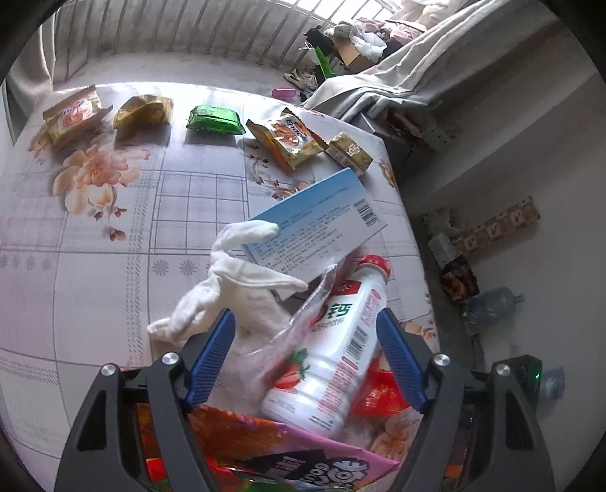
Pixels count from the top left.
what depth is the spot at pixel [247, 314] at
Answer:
~16.6 centimeters.
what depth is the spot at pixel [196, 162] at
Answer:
~23.3 centimeters.
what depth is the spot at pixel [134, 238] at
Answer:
~17.0 centimeters.
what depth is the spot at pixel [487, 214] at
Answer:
~129.6 centimeters.
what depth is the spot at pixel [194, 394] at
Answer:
~6.1 centimeters.
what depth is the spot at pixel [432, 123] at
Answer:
~85.5 centimeters.
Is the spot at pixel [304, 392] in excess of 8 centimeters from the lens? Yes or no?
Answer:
Yes.
